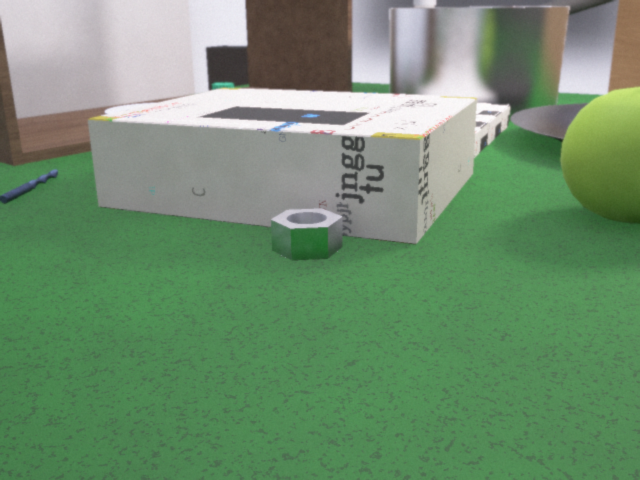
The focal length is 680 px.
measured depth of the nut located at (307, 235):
333 mm.
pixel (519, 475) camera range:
182 mm.
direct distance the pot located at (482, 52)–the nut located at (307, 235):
443 mm.
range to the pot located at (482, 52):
694 mm.
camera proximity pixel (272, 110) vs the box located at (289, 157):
The box located at (289, 157).
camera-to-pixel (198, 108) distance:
446 mm.
